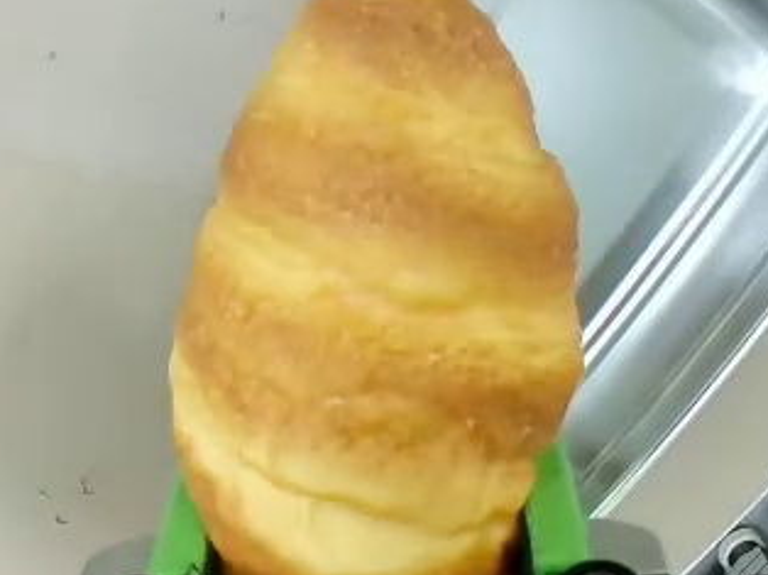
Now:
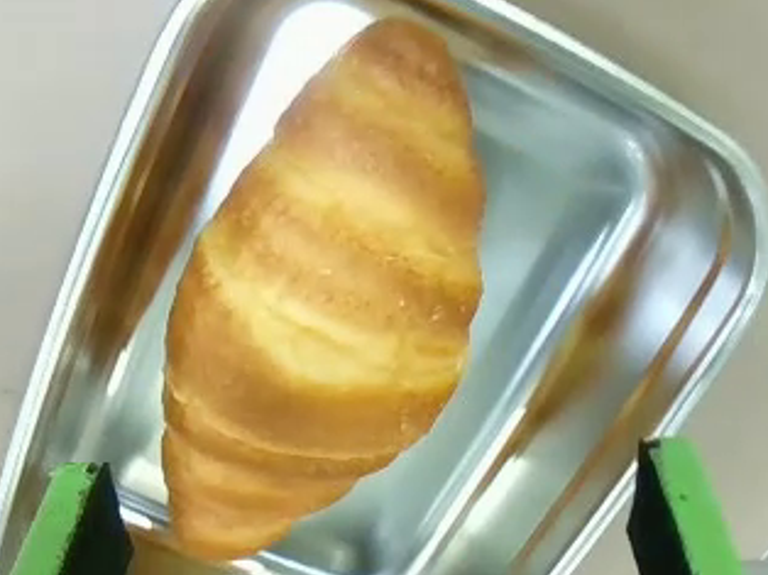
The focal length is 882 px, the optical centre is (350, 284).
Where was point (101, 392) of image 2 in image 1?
hidden
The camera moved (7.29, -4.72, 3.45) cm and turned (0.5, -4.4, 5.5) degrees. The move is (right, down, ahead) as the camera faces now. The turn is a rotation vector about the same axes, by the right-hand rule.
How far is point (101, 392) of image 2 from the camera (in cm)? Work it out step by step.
Same point in image 1: hidden, so can't triangulate
Depth by eye ≈ 22.9 cm
